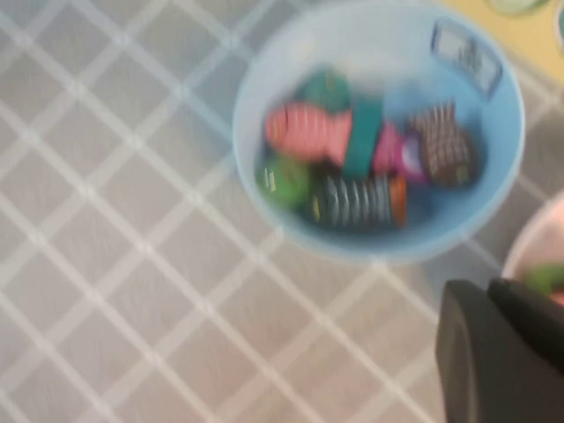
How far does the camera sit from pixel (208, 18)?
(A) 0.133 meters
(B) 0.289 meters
B
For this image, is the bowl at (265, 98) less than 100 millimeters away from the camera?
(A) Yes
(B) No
B
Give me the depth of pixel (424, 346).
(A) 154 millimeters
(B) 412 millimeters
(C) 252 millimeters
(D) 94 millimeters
C
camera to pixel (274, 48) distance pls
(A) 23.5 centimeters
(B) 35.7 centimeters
A
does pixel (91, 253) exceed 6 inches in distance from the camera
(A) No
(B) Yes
B
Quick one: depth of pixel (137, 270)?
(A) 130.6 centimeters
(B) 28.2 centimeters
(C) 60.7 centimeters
B
